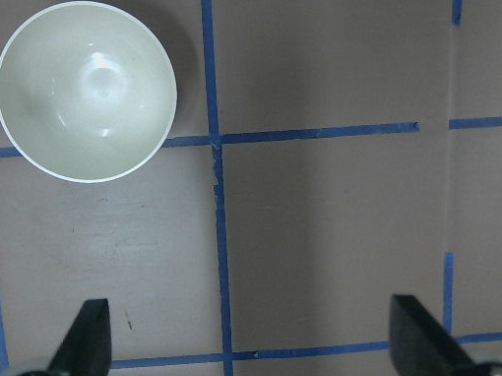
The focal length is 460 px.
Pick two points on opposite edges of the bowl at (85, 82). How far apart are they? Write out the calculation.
Real span ≈ 15.2 cm
Opposite edges: (75, 181), (95, 2)
Span in the image = √((95 - 75)² + (181 - 2)²) = 180 px
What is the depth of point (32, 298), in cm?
48.2
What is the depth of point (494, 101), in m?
0.46
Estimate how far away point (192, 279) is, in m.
0.48
